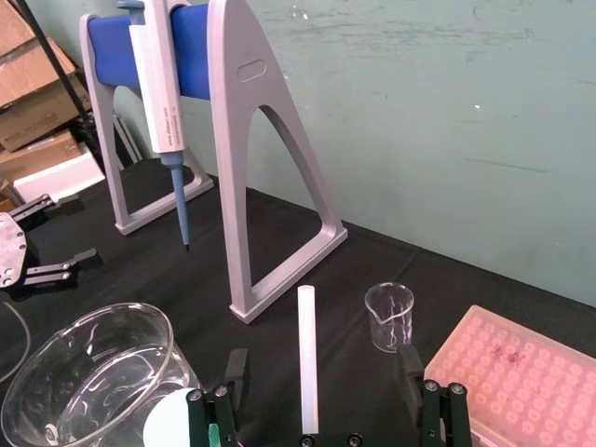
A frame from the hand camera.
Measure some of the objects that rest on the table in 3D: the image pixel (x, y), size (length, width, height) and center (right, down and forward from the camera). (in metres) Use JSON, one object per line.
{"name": "small glass beaker", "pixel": [389, 304], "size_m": [0.039, 0.038, 0.050], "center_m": [0.080, 0.081, 0.311]}

